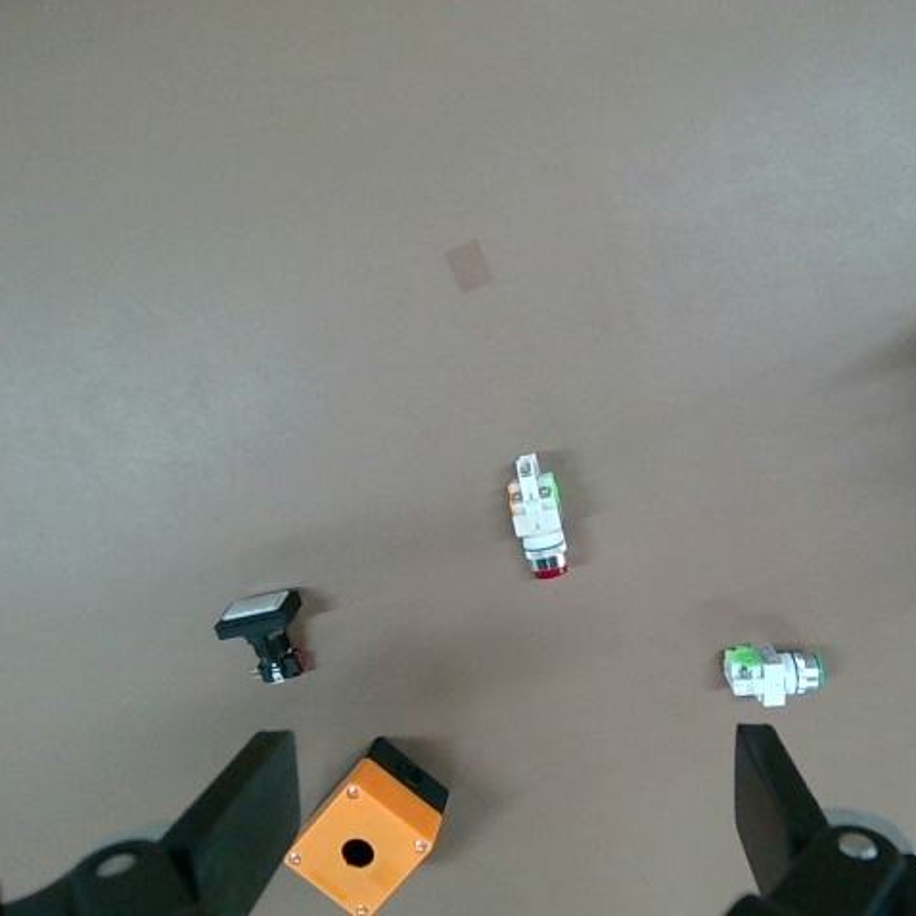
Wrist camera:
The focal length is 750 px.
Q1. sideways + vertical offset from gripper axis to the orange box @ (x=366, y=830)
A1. 12.4 cm to the left; 21.0 cm down

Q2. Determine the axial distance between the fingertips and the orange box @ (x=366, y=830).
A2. 31.0 cm

